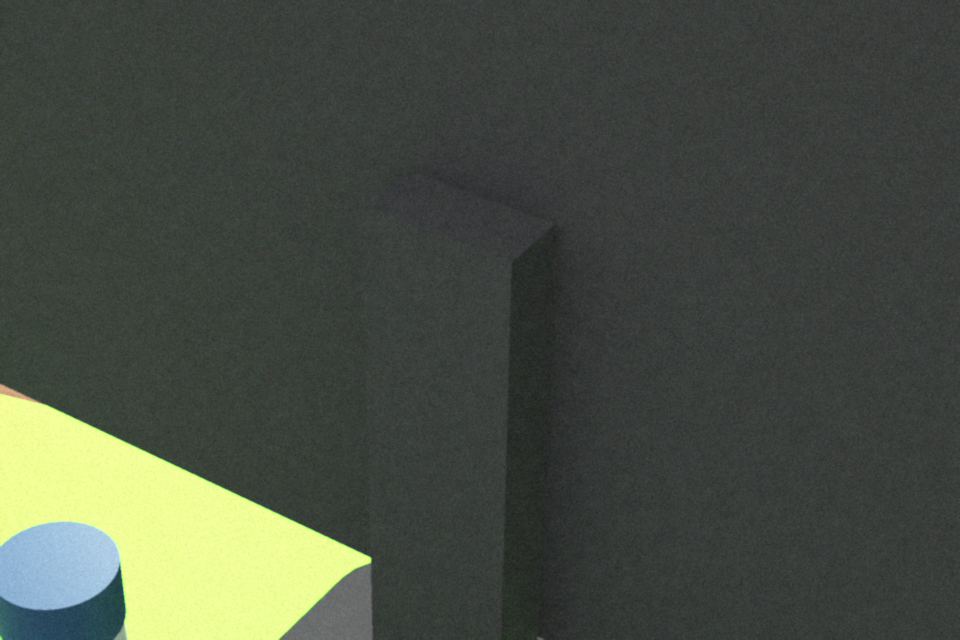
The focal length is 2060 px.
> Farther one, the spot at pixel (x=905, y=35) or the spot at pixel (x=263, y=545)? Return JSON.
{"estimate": "spot at pixel (x=263, y=545)"}
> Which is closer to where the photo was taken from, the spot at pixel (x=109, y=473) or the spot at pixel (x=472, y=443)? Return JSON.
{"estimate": "spot at pixel (x=472, y=443)"}
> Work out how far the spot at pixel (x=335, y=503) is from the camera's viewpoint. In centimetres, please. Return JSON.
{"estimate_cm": 76.7}
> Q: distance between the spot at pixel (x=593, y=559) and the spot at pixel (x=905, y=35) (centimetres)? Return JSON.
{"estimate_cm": 24.1}
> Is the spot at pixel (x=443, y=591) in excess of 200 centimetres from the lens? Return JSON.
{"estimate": false}
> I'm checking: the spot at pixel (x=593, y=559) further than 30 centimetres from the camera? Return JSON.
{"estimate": true}
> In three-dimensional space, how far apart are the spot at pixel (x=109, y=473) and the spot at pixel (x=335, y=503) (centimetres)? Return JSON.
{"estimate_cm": 23.0}
